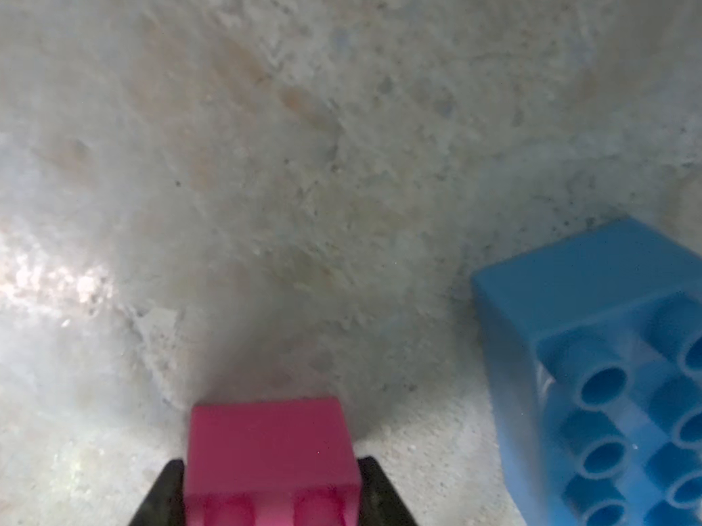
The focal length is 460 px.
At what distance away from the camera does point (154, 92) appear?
0.211ft

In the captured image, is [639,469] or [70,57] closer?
[70,57]

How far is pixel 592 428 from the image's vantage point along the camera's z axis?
87 mm

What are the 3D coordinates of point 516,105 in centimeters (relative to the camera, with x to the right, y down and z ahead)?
(2.7, -2.5, 8.3)

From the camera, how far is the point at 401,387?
0.340ft

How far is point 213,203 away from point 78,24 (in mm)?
33

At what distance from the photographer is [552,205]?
92 millimetres

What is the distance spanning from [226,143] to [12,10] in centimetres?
3.5

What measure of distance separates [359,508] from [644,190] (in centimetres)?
7.7

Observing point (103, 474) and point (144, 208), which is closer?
point (144, 208)

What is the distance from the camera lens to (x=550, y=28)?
0.08 metres

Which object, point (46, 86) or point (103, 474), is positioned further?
point (103, 474)

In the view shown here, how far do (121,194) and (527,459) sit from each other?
0.09m

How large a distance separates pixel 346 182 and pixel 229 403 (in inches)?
1.95

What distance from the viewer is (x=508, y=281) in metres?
0.09

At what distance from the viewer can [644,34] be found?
8.5 centimetres

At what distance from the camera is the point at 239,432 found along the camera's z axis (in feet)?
0.29

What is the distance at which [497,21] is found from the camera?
0.08 m

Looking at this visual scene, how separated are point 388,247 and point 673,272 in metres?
0.04

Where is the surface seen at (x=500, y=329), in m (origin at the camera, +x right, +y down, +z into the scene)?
(0.025, 0.010, 0.089)

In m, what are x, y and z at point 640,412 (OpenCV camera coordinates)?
(0.048, 0.023, 0.092)
